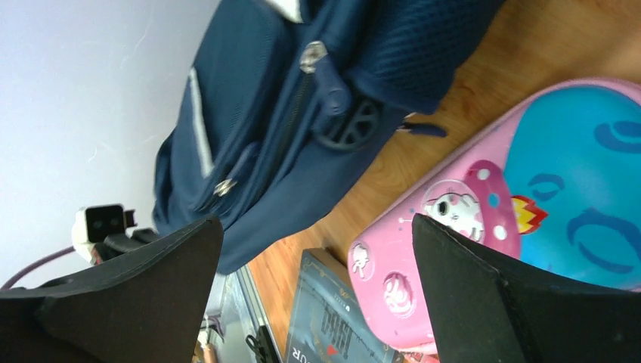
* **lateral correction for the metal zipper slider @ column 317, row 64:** 6 mm to the right.
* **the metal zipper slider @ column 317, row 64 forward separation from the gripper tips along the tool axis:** 59 mm.
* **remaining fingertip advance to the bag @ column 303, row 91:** 58 mm.
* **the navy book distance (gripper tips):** 246 mm.
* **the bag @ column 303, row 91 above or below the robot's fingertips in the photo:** Above.
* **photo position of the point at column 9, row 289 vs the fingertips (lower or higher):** Lower.
